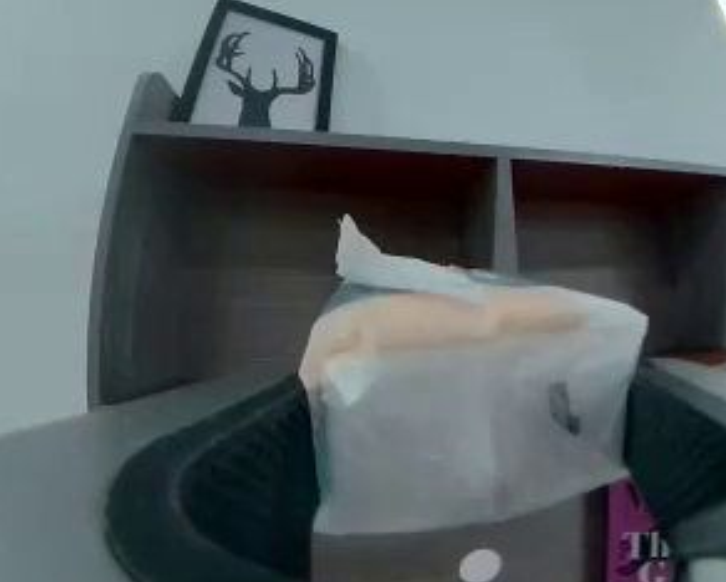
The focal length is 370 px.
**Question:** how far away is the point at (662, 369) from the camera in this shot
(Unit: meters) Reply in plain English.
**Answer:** In camera coordinates, the point at (662, 369) has a depth of 0.071 m.

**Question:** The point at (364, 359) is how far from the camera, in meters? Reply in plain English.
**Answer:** The distance between the lens and the point at (364, 359) is 0.077 m.

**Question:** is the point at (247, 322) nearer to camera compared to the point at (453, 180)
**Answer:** No

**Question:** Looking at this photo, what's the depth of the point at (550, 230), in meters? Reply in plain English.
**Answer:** The distance from the camera to the point at (550, 230) is 0.401 m.

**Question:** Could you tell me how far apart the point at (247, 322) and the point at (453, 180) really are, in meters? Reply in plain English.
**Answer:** The actual distance between the point at (247, 322) and the point at (453, 180) is close to 0.248 m.

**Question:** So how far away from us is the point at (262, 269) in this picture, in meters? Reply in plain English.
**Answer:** From the viewpoint of this photo, the point at (262, 269) is 0.399 m away.

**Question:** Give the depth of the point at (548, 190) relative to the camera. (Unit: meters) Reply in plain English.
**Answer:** From the viewpoint of this photo, the point at (548, 190) is 0.356 m away.

